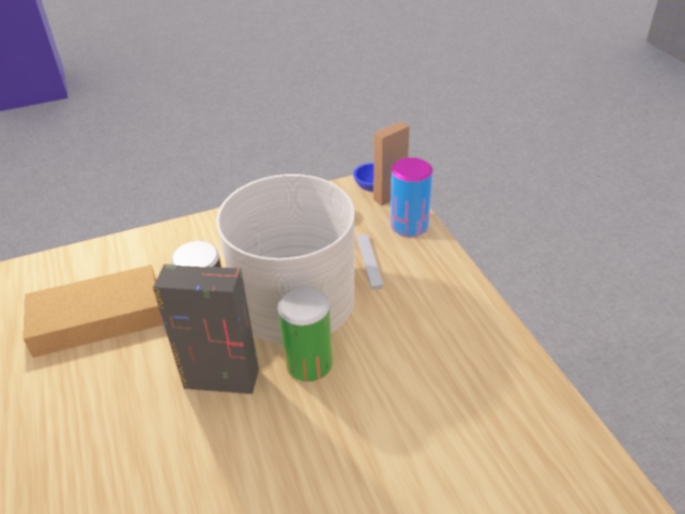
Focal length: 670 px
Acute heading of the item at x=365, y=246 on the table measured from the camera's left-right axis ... 80 deg
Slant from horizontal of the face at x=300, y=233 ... 89 deg
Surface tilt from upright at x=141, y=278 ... 90 deg
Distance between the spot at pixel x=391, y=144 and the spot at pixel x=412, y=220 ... 14 centimeters
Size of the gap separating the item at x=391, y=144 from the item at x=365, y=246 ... 9 centimeters
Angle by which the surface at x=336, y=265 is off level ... 89 deg
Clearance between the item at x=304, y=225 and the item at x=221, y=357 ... 5 centimeters
